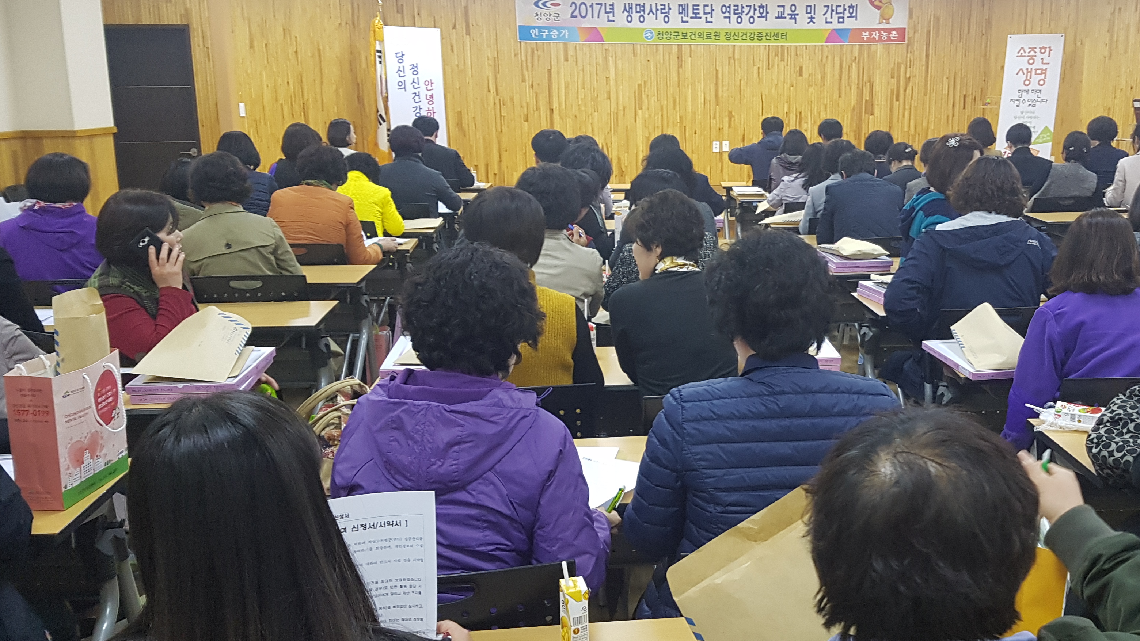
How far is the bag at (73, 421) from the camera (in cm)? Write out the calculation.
Endpoints: (45, 354), (45, 509)
Actual size ≈ 33.2 cm
Size in pixels = 509 - 354 = 155 px
Focal length ≈ 1110 px
Depth = focal length × actual size / size in pixels = 1110 × 33.2 / 155 = 237.8 cm
